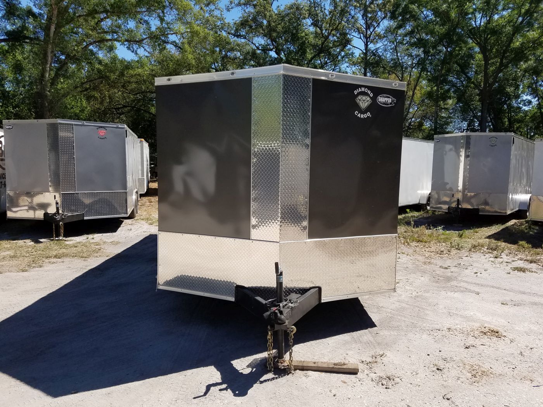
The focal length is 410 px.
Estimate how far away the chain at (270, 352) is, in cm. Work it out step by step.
Edges: (270, 327), (270, 371)
Actual size ≈ 34.4 cm
Size in the image = 371 − 327 = 44 px
Depth = focal length × actual size ÷ size in the image = 410 × 34.4 ÷ 44 = 320.5 cm
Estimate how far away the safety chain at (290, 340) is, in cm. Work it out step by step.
Edges: (291, 325), (291, 373)
Actual size ≈ 37.0 cm
Size in the image = 373 − 325 = 48 px
Depth = focal length × actual size ÷ size in the image = 410 × 37.0 ÷ 48 = 316.0 cm
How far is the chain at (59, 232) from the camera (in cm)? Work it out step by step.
Edges: (60, 222), (60, 239)
Actual size ≈ 35.6 cm
Size in the image = 239 − 222 = 17 px
Depth = focal length × actual size ÷ size in the image = 410 × 35.6 ÷ 17 = 858.6 cm
